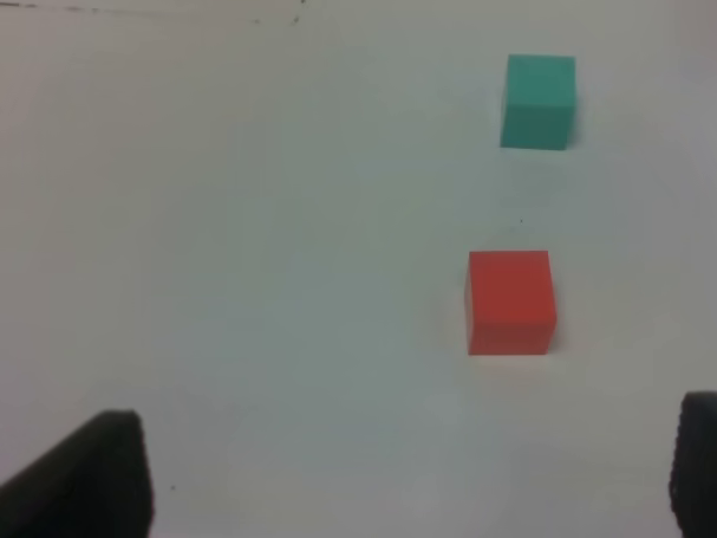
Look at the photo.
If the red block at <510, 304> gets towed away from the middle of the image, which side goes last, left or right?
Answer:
Left.
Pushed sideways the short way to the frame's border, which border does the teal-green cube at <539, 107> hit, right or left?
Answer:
Right.
